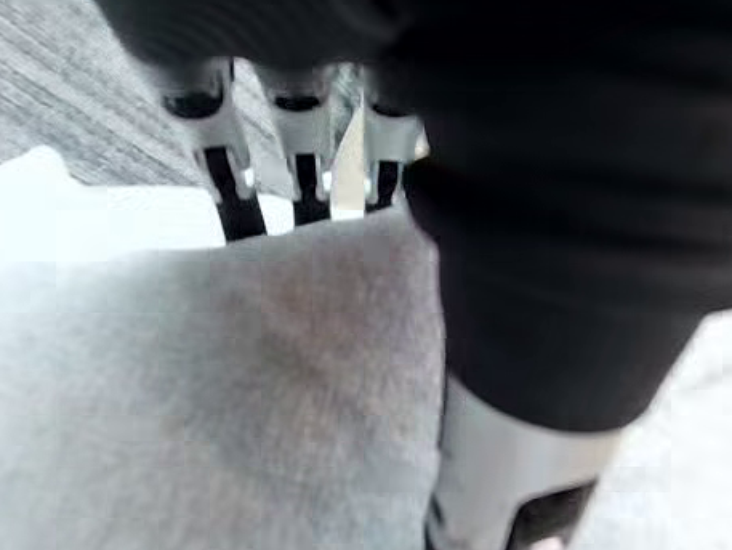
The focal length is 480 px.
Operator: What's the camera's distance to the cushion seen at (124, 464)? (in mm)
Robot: 99 mm
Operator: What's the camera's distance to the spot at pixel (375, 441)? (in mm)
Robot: 100 mm
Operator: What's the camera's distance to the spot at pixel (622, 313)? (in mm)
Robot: 51 mm
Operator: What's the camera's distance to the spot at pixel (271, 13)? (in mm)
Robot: 67 mm
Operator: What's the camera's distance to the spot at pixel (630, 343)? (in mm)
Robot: 53 mm
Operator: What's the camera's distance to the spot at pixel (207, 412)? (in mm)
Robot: 104 mm
